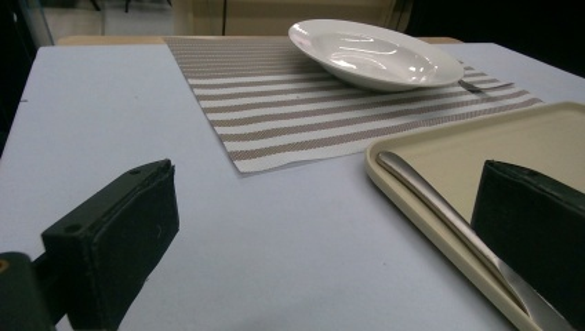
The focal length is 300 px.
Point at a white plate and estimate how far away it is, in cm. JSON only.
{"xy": [384, 61], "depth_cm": 41.2}
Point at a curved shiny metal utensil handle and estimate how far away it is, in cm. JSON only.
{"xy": [533, 304], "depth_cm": 14.7}
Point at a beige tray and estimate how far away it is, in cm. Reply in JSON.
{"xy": [530, 137], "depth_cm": 31.0}
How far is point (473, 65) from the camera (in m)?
0.500
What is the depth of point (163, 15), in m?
2.666
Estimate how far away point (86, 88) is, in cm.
26.1
